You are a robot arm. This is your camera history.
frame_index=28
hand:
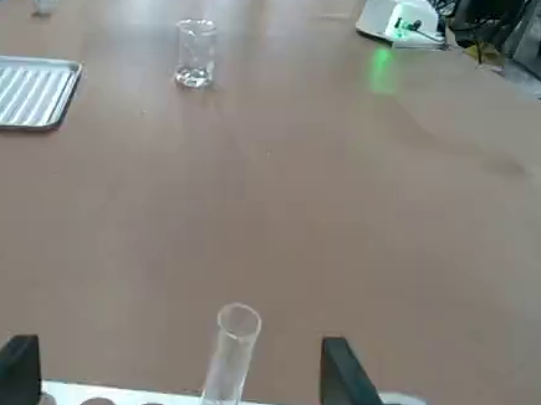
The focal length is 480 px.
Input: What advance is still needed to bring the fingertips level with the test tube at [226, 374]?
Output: 1.9 inches
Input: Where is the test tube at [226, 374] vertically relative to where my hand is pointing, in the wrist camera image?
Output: down 1.5 inches
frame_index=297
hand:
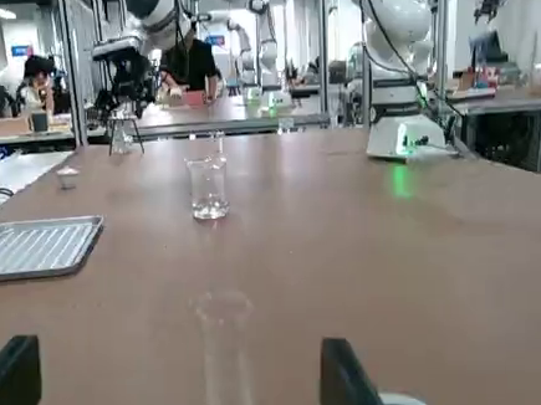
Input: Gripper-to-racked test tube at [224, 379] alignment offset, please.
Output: right 0.7 inches; down 5.7 inches
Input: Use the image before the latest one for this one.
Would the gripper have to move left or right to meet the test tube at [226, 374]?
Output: right
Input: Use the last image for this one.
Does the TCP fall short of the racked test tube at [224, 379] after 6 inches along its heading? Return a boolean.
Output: true
